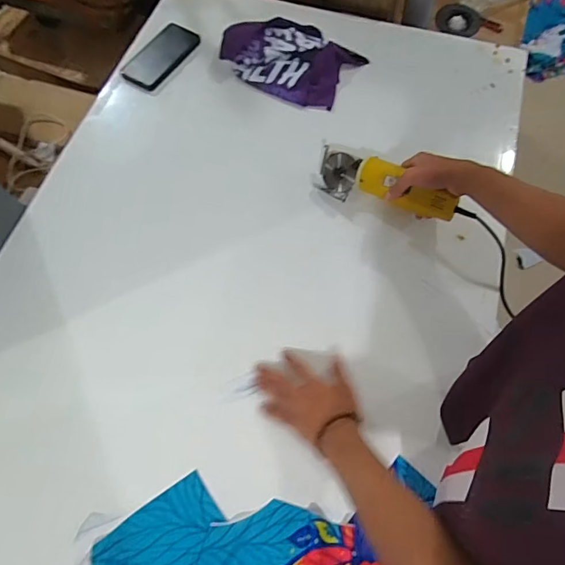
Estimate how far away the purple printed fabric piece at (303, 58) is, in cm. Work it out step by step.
Edges: (225, 29), (338, 85)
True size across the line of sight: about 25.5 cm
Apparent size = sqrt((338 - 225)^2 + (85 - 29)^2) = 126 px
Focal length: about 450 px
Distance from the camera = focal length * true size / apparent size = 450 * 25.5 / 126 = 91.1 cm
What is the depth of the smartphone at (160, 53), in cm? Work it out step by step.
Edges: (132, 85), (189, 29)
True size across the line of sight: about 16.4 cm
Apparent size = sqrt((189 - 132)^2 + (85 - 29)^2) = 80 px
Distance from the camera = focal length * true size / apparent size = 450 * 16.4 / 80 = 92.2 cm
